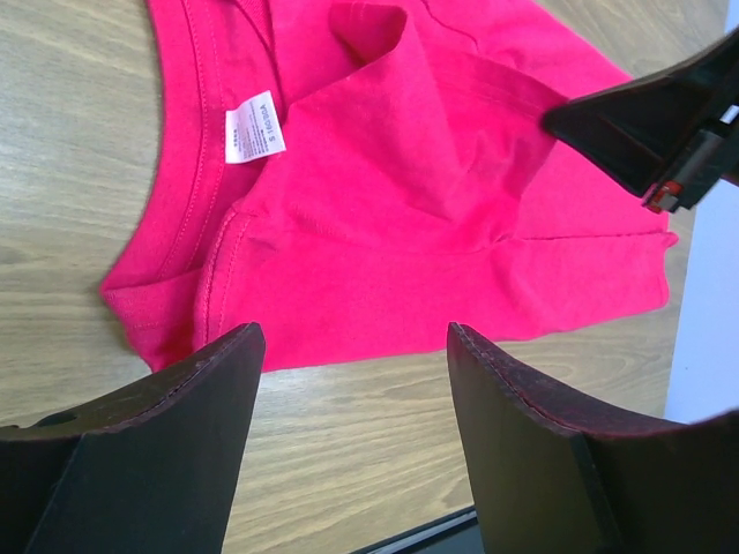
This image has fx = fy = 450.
[request] I'd like to know which is nearer the camera: the spot at pixel (433, 462) or the neck label near (252, 128).
[reply] neck label near (252, 128)
[request] Distance between the spot at pixel (387, 76) and the neck label near (252, 128) please
I need it in centimeters.
[reply] 7.0
[request] I'd like to know the distance between the spot at pixel (562, 88) and the spot at pixel (678, 100). I need it in centimeters.
[reply] 18.4
[request] Tell me the distance from the camera to the spot at pixel (387, 76). I need it in centimeters.
[reply] 21.7
